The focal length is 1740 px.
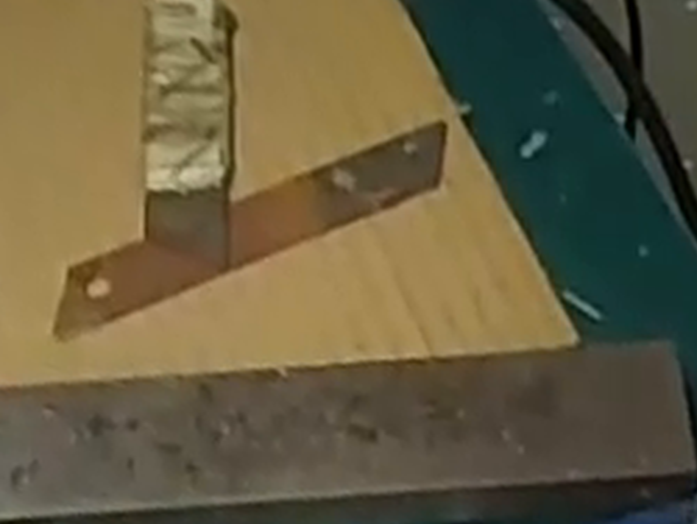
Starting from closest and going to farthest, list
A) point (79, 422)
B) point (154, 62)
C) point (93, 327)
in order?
point (79, 422), point (93, 327), point (154, 62)

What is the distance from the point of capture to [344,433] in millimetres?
324

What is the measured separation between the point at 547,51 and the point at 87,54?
106mm

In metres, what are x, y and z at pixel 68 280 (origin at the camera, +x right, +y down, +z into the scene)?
(-0.060, 0.004, 0.371)

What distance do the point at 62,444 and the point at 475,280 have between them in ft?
0.302

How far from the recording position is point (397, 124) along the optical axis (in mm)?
390

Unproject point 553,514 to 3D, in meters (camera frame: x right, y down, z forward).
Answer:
(0.038, 0.047, 0.324)

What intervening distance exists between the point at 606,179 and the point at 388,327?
64 mm

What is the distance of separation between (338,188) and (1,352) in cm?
8.0

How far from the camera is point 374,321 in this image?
0.356 m

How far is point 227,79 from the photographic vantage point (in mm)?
402

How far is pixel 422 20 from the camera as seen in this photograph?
413 mm

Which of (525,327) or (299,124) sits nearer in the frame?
(525,327)

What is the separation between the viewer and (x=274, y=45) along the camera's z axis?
41.0cm

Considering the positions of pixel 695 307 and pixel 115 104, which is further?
pixel 115 104

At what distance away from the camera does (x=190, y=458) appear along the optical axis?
1.061 ft

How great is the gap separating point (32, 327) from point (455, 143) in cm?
10.1

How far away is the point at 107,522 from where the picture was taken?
32.2 centimetres

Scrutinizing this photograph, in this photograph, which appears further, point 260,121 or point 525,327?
point 260,121

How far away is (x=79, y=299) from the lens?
14.50 inches

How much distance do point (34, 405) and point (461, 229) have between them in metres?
0.098

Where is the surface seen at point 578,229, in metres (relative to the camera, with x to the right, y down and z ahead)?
(0.049, -0.007, 0.372)

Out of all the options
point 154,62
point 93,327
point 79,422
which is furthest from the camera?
point 154,62
